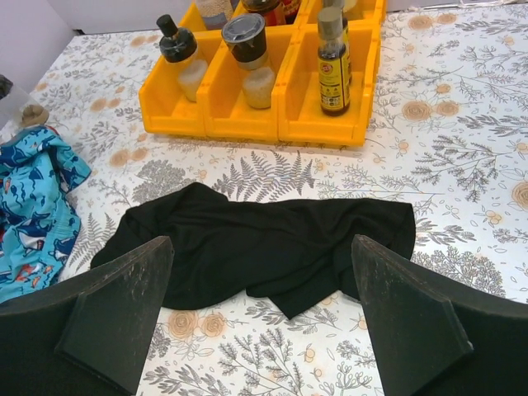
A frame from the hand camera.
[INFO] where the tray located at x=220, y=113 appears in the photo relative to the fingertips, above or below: above
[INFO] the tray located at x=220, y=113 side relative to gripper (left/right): left
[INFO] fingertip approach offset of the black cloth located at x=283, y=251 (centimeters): 12.5
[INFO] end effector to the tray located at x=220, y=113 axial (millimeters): 366
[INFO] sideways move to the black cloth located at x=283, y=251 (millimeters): 24 to the right
